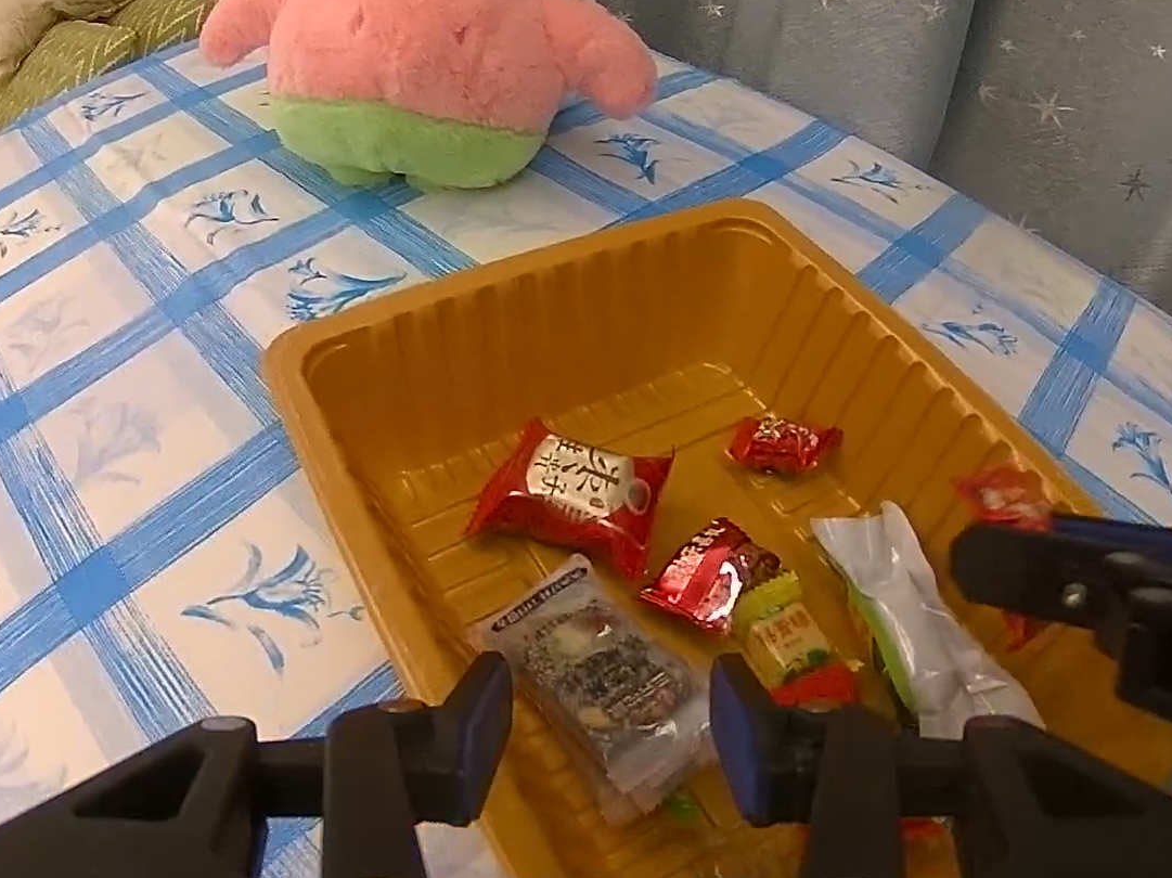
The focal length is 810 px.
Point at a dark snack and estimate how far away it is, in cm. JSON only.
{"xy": [605, 688], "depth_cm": 22.4}
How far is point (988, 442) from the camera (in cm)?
26.2
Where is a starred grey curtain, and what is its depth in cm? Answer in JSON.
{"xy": [1125, 60], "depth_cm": 43.6}
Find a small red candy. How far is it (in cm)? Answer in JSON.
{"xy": [784, 444], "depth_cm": 31.2}
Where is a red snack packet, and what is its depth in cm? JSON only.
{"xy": [572, 493], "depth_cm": 27.3}
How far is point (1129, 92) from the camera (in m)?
0.446
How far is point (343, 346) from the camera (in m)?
0.264
